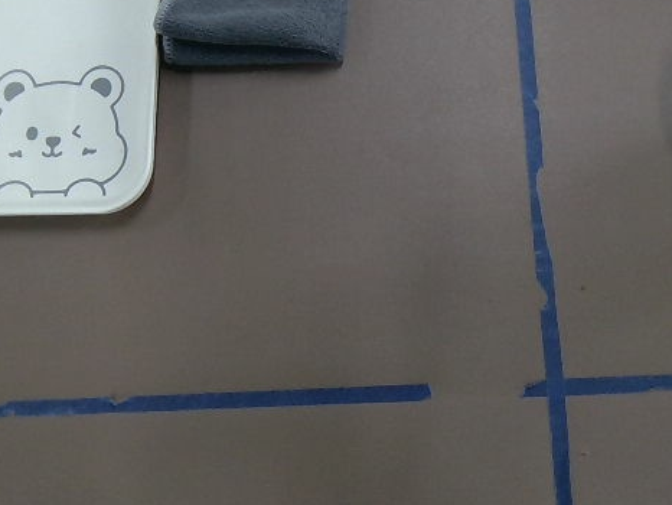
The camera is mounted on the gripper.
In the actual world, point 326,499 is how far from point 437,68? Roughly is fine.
27 cm
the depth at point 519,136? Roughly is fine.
41 cm
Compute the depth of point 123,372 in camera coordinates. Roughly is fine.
42 cm
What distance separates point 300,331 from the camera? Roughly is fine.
41 cm
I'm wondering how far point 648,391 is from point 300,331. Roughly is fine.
21 cm
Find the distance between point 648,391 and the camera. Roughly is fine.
38 cm
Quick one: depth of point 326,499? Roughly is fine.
39 cm
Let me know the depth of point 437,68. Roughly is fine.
43 cm
